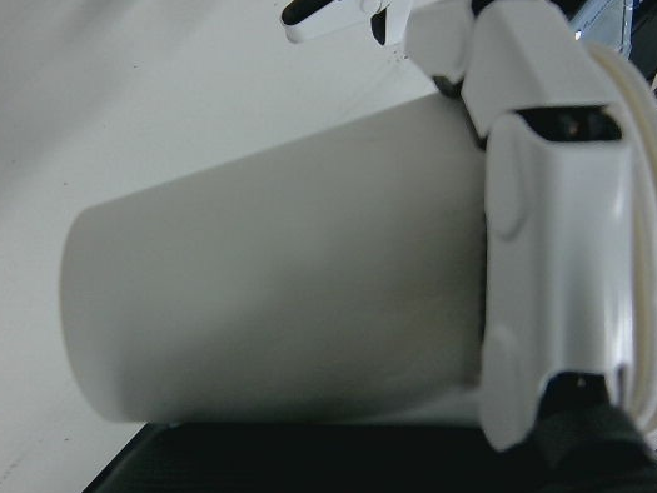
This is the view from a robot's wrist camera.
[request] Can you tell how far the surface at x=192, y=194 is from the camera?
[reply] Close to 13.0 centimetres.
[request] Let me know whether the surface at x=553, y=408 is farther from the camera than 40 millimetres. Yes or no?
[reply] Yes
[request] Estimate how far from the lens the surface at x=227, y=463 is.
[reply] Roughly 10.4 centimetres.
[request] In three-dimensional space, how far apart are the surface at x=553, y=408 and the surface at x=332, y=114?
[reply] Around 46.6 centimetres, point to point.
